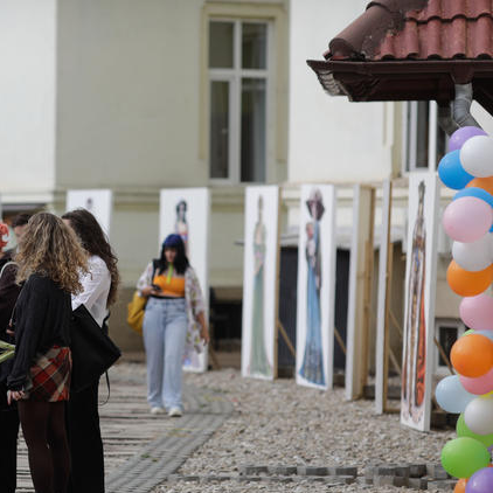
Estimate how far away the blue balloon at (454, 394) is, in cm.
1323.7
